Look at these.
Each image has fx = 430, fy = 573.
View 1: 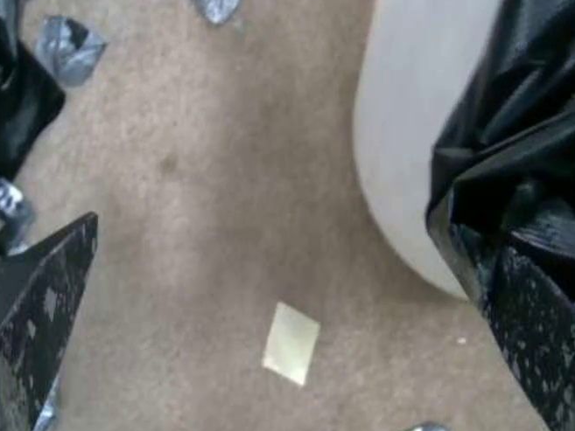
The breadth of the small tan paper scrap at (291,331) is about 3.7 centimeters.
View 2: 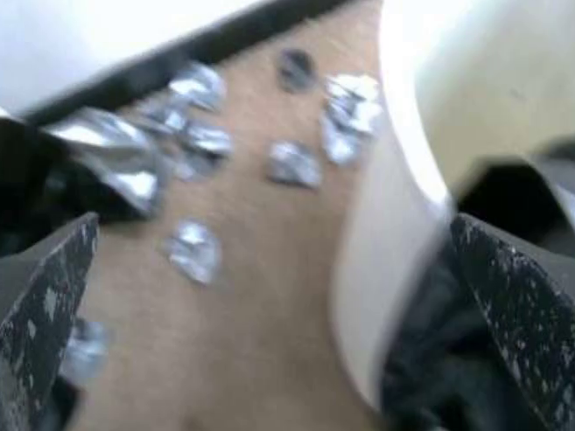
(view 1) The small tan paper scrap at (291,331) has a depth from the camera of 34.2 centimeters.
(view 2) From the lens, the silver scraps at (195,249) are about 49.1 centimeters away.
